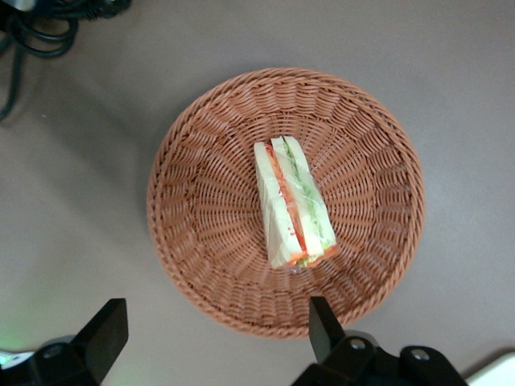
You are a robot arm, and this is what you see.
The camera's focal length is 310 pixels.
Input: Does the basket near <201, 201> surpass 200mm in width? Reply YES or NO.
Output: YES
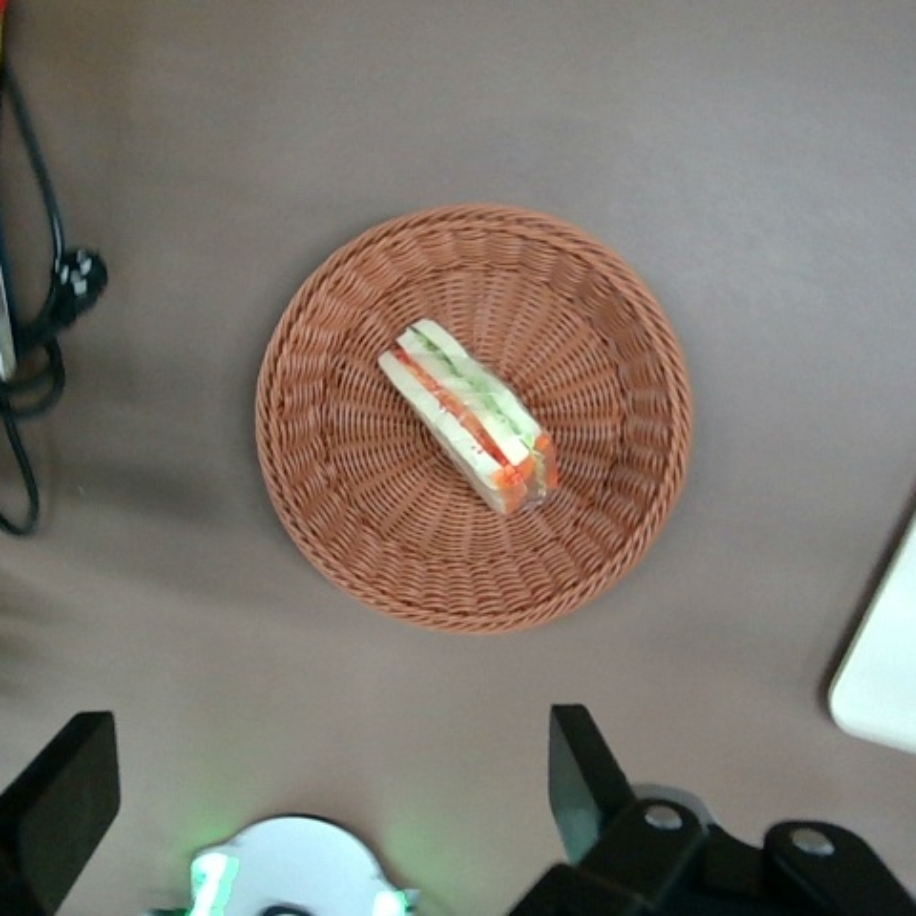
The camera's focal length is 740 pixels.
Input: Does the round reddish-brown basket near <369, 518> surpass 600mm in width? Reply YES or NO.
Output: NO
